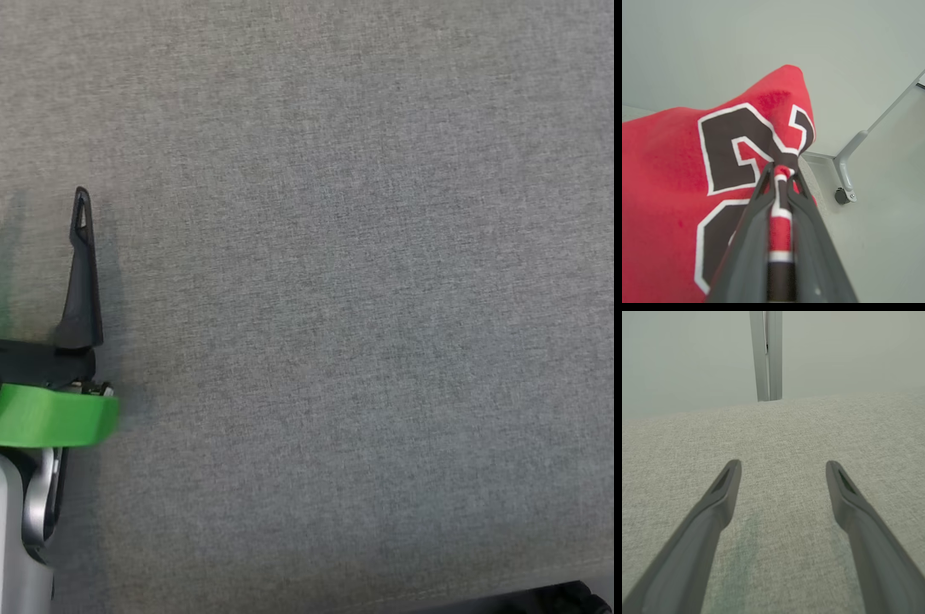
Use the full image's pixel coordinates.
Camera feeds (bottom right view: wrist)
d(the pale wall located at (634, 362), the grey post located at (766, 353)) ... 320 millimetres
the pale wall located at (634, 362) depth value ... 471 millimetres
depth to the grey post located at (766, 353) ... 533 millimetres
viewer distance to the surface at (833, 544) ... 110 millimetres
the surface at (688, 339)/the surface at (828, 446) farther from lens ... the surface at (688, 339)
